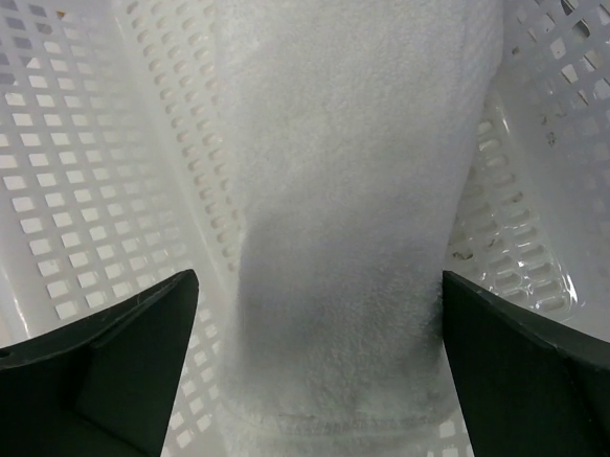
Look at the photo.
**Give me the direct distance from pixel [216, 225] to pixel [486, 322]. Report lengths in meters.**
0.181

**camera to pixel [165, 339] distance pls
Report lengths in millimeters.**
121

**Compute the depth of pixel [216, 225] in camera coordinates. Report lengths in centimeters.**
25.1

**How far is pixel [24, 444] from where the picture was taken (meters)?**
0.066

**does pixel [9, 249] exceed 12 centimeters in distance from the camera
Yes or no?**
yes

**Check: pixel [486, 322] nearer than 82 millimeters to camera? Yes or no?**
no

